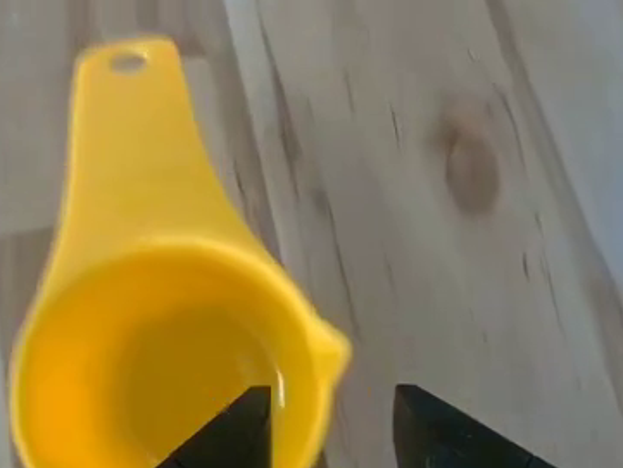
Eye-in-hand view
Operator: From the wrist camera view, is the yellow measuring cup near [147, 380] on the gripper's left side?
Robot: Yes.
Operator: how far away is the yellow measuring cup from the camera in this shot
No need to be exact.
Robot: 15 cm.
